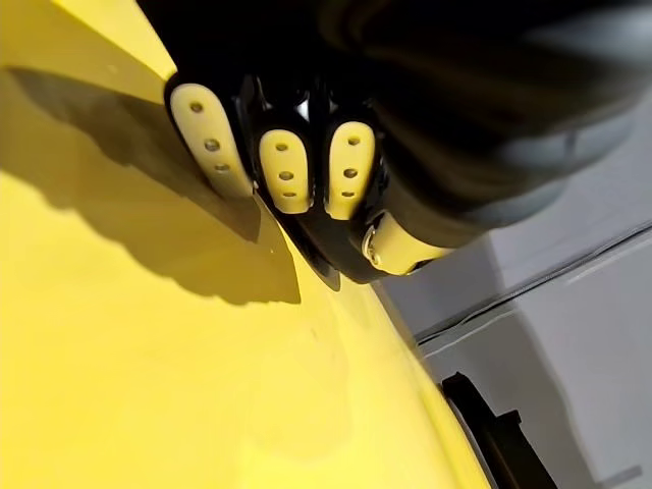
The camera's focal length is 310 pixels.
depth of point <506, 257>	0.775 m
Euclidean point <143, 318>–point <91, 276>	0.014 m
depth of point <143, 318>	0.069 m
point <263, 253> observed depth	0.109 m
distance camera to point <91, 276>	0.065 m
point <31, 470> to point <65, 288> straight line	0.033 m
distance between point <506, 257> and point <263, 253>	0.808 m
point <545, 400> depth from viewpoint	0.863 m
